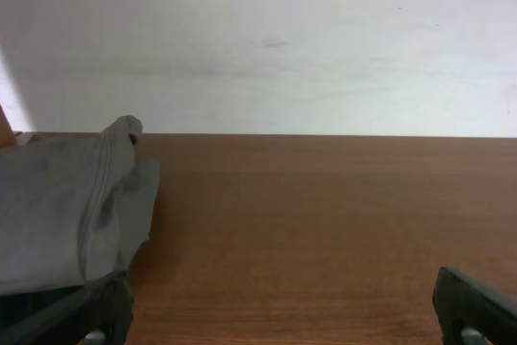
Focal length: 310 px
The off-center distance of the grey fabric near 67,189 from the gripper centerline is twenty-one centimetres to the left.
From the lens, the grey fabric near 67,189 is about thirty centimetres away.
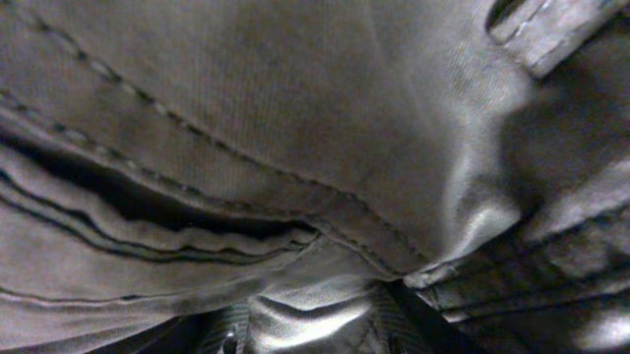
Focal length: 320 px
From the lens, the grey fabric near 274,151 is about seven centimetres away.
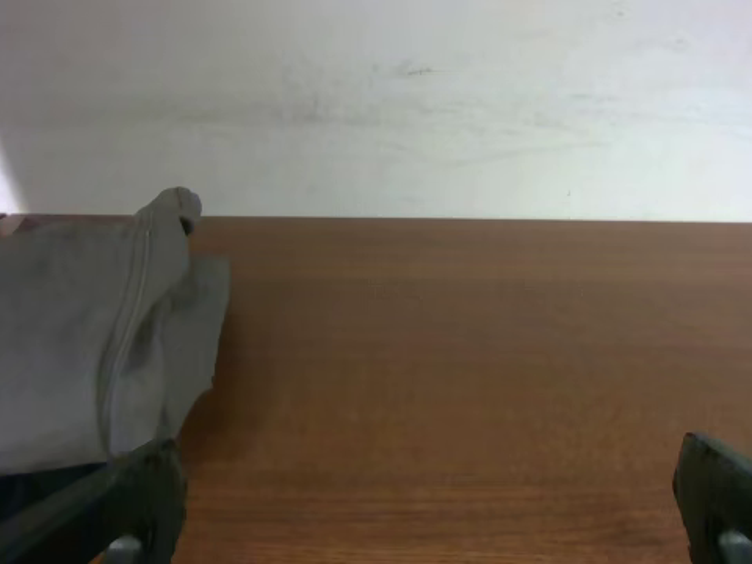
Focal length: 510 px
From the lens, the grey fabric near 79,307 is about thirty centimetres away.
